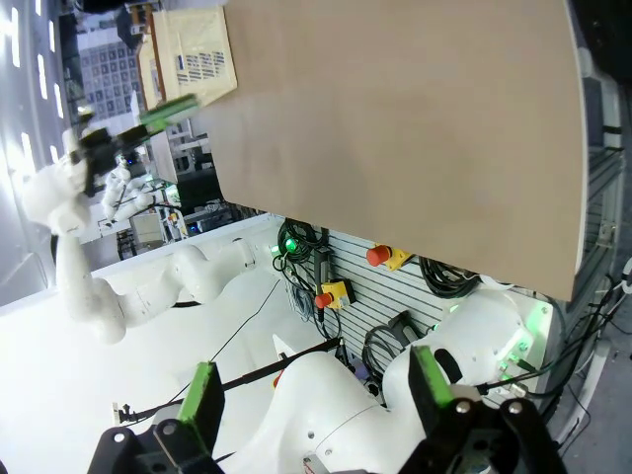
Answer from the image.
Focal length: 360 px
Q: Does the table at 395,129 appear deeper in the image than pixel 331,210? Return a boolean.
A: False
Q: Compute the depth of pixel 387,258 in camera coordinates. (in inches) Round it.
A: Roughly 28 in.
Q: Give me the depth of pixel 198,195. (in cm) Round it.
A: Roughly 274 cm.
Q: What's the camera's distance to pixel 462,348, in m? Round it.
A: Roughly 0.50 m.
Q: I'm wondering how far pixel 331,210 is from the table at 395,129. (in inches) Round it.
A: Roughly 11 in.
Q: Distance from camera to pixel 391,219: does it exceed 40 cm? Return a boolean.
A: True
